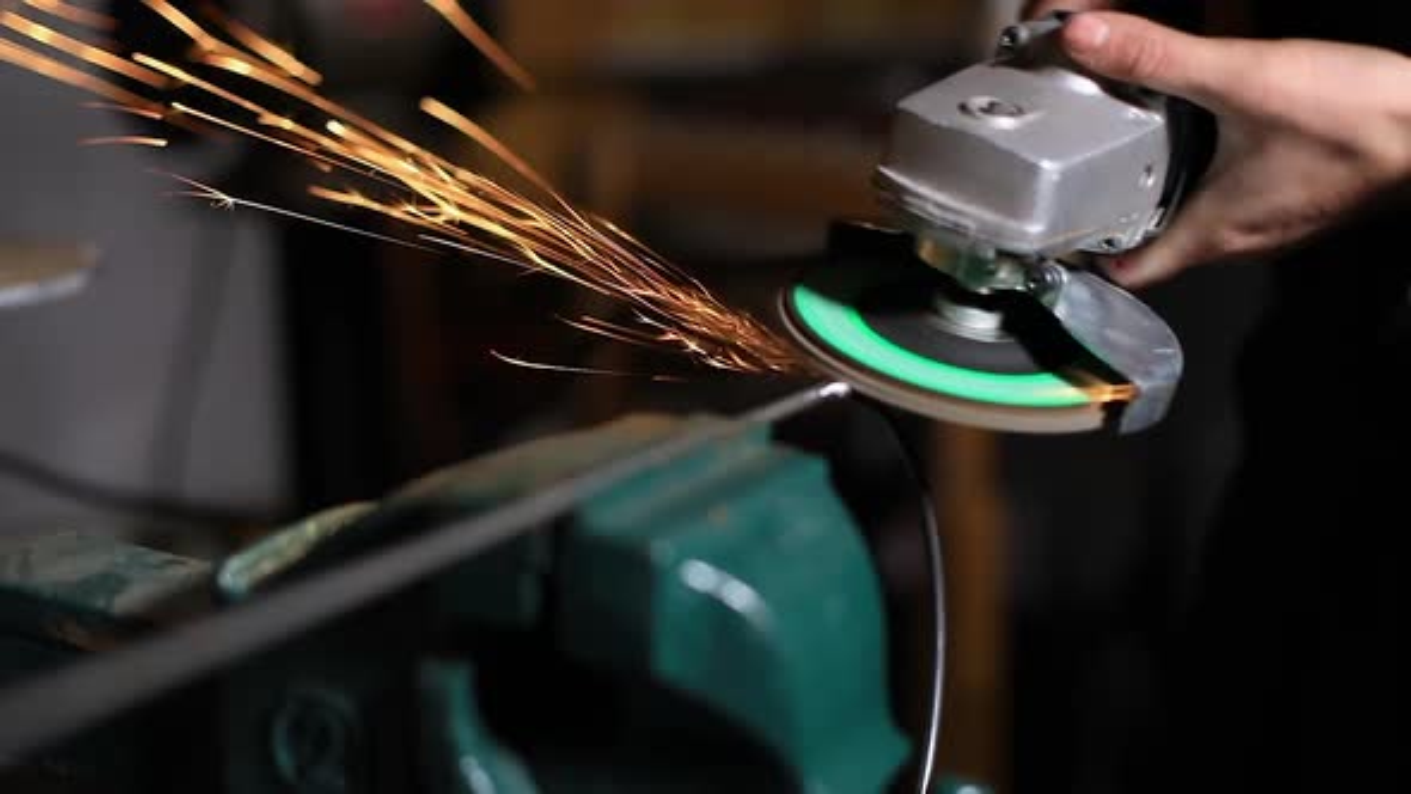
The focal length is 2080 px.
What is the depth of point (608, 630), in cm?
57.6
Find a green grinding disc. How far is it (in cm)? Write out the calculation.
Position in the image: (941, 357)
Edges: (783, 297), (1106, 402)
Apparent span = √((1106 - 783)² + (402 - 297)²) = 340 px
Actual span ≈ 11.3 cm
Distance from the camera = focal length × actual span / apparent span = 2080 × 11.3 / 340 = 69.1 cm
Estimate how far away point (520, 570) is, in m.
0.586
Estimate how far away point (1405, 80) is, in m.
0.733
